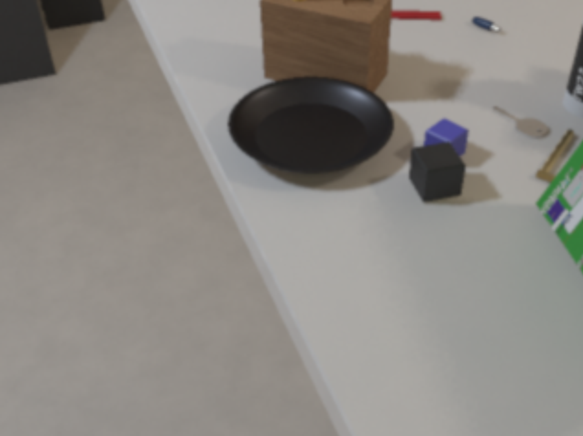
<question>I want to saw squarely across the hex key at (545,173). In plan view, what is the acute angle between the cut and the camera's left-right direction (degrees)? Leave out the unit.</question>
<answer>35</answer>
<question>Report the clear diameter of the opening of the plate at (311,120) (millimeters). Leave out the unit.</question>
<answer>131</answer>
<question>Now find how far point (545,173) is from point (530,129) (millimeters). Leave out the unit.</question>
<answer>66</answer>
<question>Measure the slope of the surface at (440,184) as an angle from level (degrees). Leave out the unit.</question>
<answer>90</answer>
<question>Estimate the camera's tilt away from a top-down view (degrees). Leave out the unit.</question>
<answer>48</answer>
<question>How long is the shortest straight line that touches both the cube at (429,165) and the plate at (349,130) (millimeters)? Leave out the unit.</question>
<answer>26</answer>
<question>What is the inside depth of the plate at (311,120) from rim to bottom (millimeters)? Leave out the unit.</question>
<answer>14</answer>
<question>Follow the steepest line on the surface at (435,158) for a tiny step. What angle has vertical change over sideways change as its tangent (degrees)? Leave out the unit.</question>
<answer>1</answer>
